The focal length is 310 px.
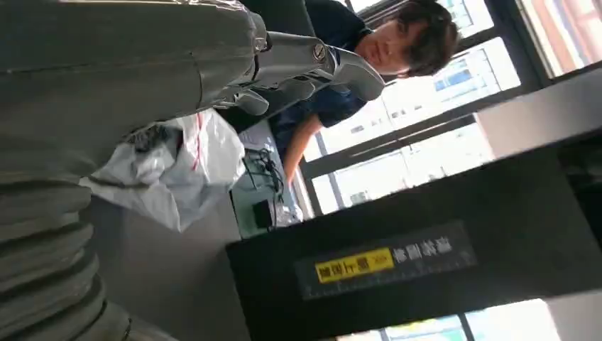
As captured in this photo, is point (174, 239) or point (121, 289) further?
point (174, 239)

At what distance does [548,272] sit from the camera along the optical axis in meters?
0.286

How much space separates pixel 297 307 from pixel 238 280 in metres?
0.087

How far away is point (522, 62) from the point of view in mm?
2140

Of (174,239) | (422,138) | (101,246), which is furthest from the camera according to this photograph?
(422,138)

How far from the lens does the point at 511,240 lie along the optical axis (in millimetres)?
296

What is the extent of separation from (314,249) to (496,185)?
20.7cm

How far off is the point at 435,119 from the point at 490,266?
230.6cm

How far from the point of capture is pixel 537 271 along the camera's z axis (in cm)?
28.8

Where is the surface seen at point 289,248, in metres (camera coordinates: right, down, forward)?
(-0.021, 0.094, 0.375)

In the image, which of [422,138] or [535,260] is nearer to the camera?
[535,260]

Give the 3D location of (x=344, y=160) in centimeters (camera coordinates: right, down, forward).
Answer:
(32.9, -10.3, 261.6)

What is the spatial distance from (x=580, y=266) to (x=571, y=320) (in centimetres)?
206.6

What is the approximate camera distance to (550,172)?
0.287 m

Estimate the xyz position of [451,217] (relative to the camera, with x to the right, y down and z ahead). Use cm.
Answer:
(15.0, 4.7, 31.4)

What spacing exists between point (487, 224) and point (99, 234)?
1.169 ft

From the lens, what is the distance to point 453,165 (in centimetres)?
234.1

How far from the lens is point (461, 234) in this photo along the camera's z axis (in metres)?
0.311

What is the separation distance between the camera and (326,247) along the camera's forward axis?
0.359 m

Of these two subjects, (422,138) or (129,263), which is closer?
(129,263)

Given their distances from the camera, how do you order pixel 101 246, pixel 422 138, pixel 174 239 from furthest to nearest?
1. pixel 422 138
2. pixel 174 239
3. pixel 101 246

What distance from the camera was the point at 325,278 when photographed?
0.357 metres

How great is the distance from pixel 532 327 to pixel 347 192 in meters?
1.536
